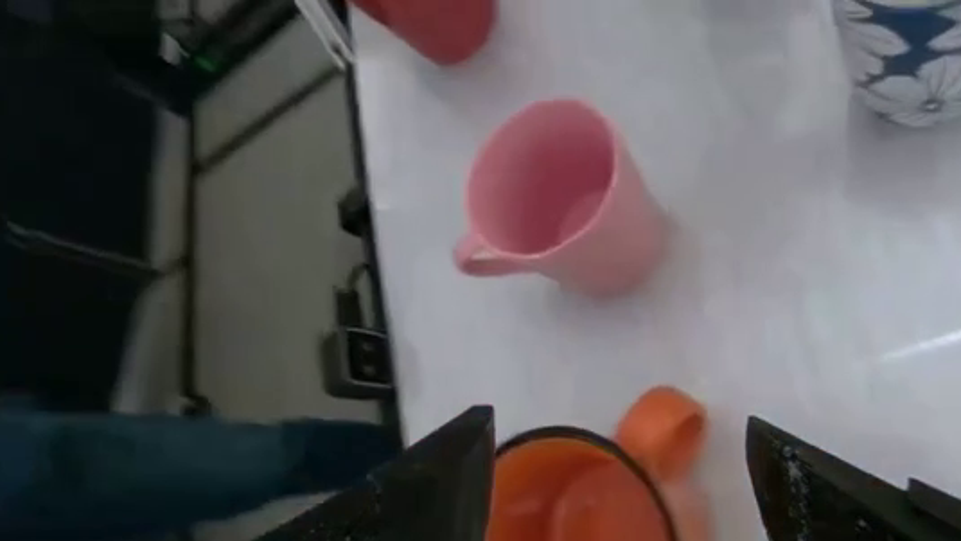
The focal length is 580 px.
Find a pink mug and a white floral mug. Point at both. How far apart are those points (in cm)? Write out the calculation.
Pink mug: pixel (566, 218), depth ≈ 37.9 cm
White floral mug: pixel (931, 47), depth ≈ 23.0 cm
Difference across the image ≈ 14.8 cm
Depth difference = 37.9 − 23.0 = 14.9 cm
Distance = √(difference across the image² + depth difference²) = √(14.8² + 14.9²) = 21.0 cm
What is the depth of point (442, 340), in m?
0.428
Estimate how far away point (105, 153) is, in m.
2.389
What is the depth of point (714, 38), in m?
0.371
